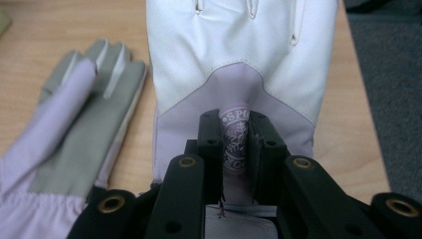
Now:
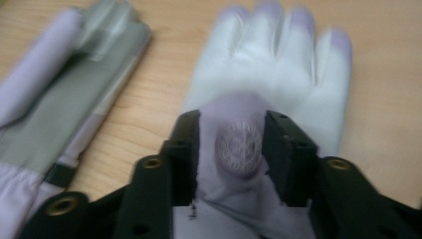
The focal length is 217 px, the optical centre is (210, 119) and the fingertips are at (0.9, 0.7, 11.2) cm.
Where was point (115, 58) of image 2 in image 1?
[124, 93]
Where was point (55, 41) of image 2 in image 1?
[78, 87]
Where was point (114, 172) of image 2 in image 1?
[140, 187]
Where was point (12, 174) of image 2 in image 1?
[60, 201]
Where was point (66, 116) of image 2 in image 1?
[94, 146]
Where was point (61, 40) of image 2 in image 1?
[82, 86]
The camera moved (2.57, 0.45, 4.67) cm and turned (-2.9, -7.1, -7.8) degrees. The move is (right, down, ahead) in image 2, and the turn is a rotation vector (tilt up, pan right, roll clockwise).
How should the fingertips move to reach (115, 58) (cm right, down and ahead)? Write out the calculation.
Same point in image 1: (124, 93)
Lens distortion: small
With the camera's turn undone = (124, 93) rotated by (2.9, 7.1, 7.8) degrees = (158, 74)
Shift in x = 158 - 115 = 43 px
Pixels from centre = 158 - 210 = -52 px
Depth = (focal length * move right - pixels from centre * move ahead) / shift = (217 * 2.57 - (-52) * 4.67) / 43 = (557.69 - (-242.84)) / 43 = 800.53 / 43 = 18.6 cm
Right of the camera = (x - centre x) * depth / focal length = (115 - 210) * 18.6 / 217 = -8.1 cm
Down from the camera = (y - centre y) * depth / focal length = (58 - 119) * 18.6 / 217 = -5.2 cm
From the fingertips = (right, down, depth) - fingertips = (-8.1, -5.2, 18.6) - (0.9, 0.7, 11.2) = (-9.0, -5.9, 7.4) cm
Between the fingers? no
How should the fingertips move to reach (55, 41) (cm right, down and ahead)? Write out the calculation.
Same point in image 1: (78, 87)
Lens distortion: small
With the camera's turn undone = (78, 87) rotated by (2.9, 7.1, 7.8) degrees = (117, 63)
Shift in x = 117 - 55 = 62 px
Pixels from centre = 117 - 210 = -93 px
Depth = (focal length * move right - pixels from centre * move ahead) / shift = (217 * 2.57 - (-93) * 4.67) / 62 = (557.69 - (-434.31)) / 62 = 992 / 62 = 16.0 cm
Right of the camera: about -11.6 cm
Down from the camera: about -5.8 cm
From the fingertips = (right, down, depth) - fingertips = (-11.6, -5.8, 16.0) - (0.9, 0.7, 11.2) = (-12.5, -6.5, 4.8) cm
Between the fingers? no
